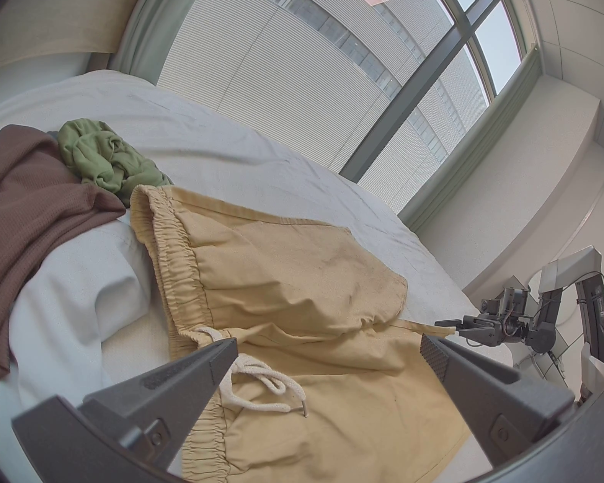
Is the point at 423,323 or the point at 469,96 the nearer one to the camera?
the point at 423,323

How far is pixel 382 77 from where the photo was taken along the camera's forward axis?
3.311ft

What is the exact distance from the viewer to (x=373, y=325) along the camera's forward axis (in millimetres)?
275

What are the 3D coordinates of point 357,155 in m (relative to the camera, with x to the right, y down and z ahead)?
(0.400, -0.636, 1.348)

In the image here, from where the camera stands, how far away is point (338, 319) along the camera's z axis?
0.646ft

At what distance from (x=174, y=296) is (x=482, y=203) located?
2260mm

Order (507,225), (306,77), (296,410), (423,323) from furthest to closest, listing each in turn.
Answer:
(507,225) → (306,77) → (423,323) → (296,410)

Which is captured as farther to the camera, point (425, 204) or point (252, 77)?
point (425, 204)

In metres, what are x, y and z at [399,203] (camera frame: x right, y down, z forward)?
(0.928, -0.364, 1.732)

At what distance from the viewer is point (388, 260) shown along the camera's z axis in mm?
545

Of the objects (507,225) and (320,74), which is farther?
(507,225)

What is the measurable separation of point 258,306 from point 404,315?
332 millimetres

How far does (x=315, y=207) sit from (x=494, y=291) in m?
2.475

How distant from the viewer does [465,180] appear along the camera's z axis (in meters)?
1.549

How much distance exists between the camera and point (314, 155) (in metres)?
1.274

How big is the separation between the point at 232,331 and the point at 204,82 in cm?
116.9

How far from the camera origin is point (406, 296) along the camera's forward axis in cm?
41.9

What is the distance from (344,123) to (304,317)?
134.8 centimetres

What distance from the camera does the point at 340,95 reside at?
3.407 ft

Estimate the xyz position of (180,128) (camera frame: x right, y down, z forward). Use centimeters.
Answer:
(-32.4, -28.9, 43.4)

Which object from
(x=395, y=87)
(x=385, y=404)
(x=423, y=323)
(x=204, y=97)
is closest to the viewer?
(x=385, y=404)

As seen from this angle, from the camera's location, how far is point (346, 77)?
0.968 metres

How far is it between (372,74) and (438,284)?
1296 millimetres
